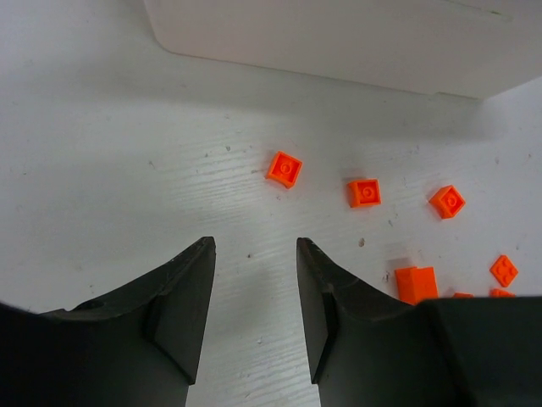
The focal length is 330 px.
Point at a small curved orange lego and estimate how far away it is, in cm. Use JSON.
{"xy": [505, 271], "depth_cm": 22.6}
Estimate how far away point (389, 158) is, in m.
0.218
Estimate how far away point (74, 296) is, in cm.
16.1
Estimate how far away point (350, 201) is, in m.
0.206
